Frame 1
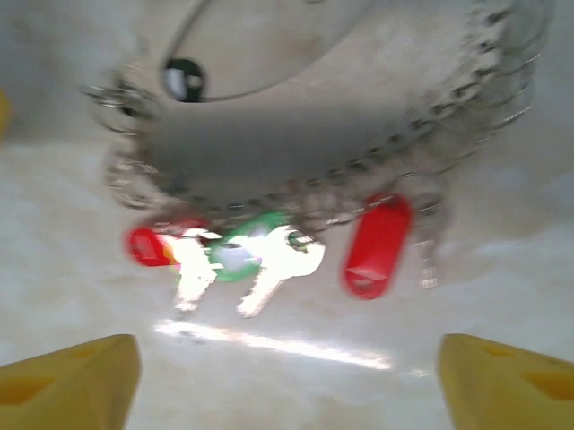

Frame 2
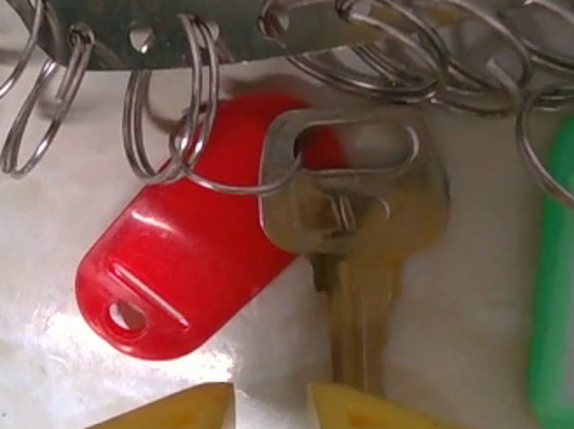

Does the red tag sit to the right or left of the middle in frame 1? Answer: Right
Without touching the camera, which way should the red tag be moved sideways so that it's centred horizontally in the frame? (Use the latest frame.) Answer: Right
